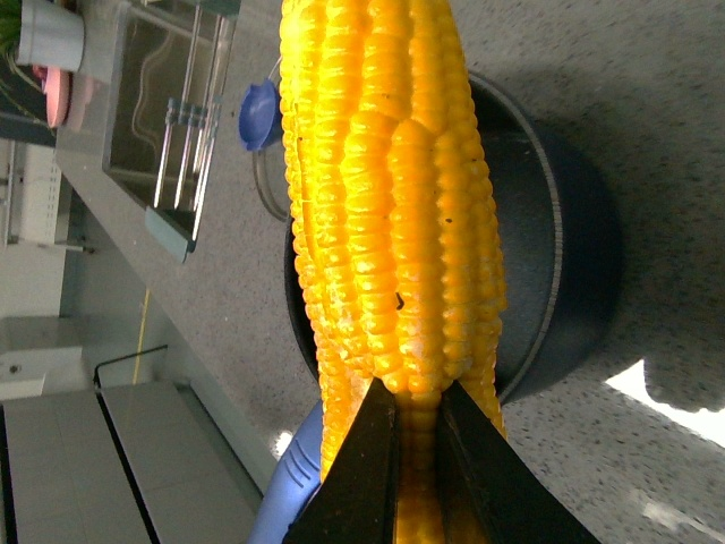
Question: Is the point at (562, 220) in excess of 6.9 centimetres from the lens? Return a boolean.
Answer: True

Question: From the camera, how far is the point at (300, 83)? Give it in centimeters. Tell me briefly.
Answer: Close to 9.3 centimetres.

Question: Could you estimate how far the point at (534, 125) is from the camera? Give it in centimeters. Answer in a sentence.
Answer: It's about 15.1 centimetres away.

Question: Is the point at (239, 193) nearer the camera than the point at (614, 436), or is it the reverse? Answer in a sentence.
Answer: The point at (614, 436) is closer.

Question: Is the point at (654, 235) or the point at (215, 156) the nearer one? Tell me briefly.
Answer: Closer: the point at (654, 235)

